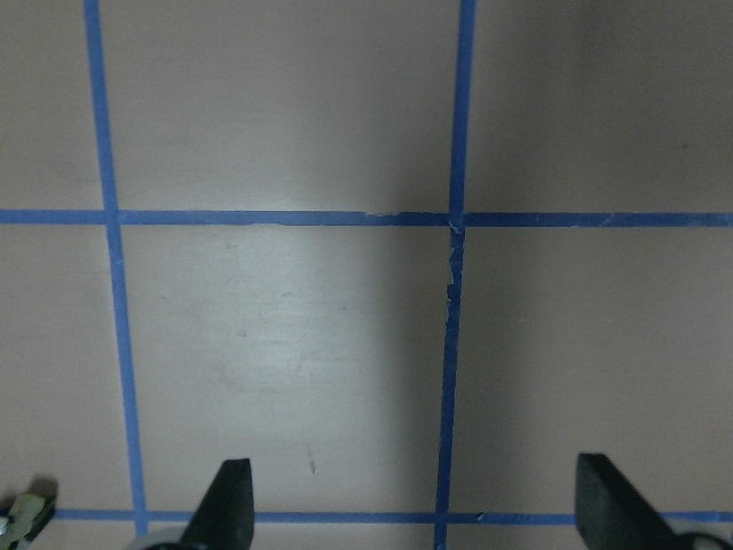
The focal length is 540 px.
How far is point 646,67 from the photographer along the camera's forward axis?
343 millimetres

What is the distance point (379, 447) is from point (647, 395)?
210mm

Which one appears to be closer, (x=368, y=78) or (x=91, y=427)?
(x=368, y=78)

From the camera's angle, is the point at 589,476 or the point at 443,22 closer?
the point at 589,476

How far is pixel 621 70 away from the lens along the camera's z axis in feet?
1.128

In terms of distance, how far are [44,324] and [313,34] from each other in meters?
0.284

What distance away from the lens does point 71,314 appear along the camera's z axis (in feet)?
1.283

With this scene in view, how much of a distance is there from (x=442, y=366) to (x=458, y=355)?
14 millimetres

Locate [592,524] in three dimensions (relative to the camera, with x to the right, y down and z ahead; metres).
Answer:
(0.049, 0.057, 0.121)

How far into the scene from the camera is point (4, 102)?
1.146 ft

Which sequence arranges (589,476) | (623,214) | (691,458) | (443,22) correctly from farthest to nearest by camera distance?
1. (691,458)
2. (623,214)
3. (443,22)
4. (589,476)

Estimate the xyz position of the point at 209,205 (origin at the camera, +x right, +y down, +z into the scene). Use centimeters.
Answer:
(-11.5, -4.7, 36.9)

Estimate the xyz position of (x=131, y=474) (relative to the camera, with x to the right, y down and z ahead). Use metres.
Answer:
(-0.196, 0.161, 0.428)

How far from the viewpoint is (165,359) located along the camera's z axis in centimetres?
40.1

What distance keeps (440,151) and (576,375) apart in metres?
0.198

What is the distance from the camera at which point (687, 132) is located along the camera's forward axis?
0.355 m

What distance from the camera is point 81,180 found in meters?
0.364

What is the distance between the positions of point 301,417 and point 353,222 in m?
0.158

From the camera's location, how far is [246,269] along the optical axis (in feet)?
1.253

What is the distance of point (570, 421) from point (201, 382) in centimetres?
28.6

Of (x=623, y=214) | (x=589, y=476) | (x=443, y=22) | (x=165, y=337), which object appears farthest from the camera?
(x=165, y=337)

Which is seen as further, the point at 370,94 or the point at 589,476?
the point at 370,94

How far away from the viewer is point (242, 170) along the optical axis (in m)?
0.362
